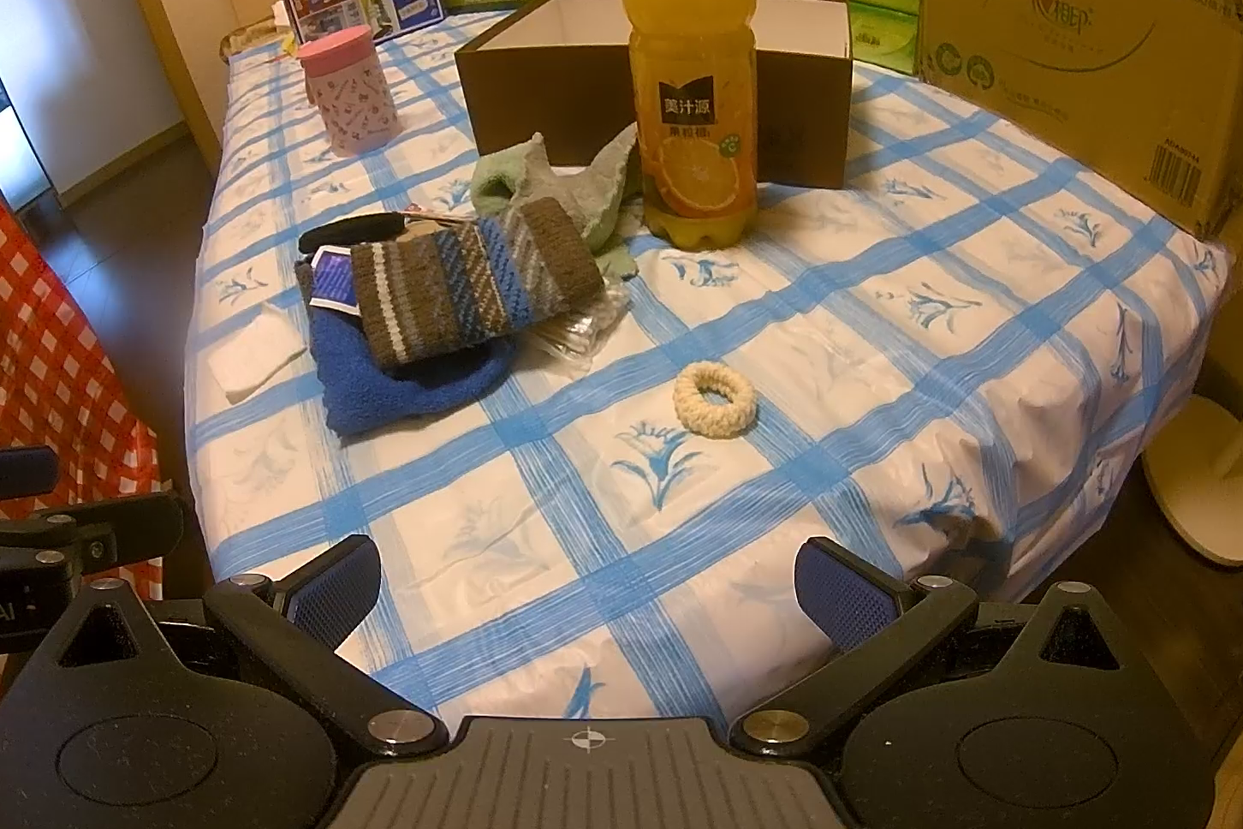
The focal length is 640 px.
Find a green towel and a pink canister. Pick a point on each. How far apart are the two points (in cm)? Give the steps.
Green towel: at (510, 176), depth ≈ 45.2 cm
Pink canister: at (343, 72), depth ≈ 60.4 cm
Difference across the image ≈ 28.4 cm
Depth difference = 60.4 - 45.2 = 15.2 cm
Distance = √(difference across the image² + depth difference²) = √(28.4² + 15.2²) = 32.2 cm
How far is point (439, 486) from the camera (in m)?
0.342
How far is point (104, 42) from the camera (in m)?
1.960
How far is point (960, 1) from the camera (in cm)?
53.0
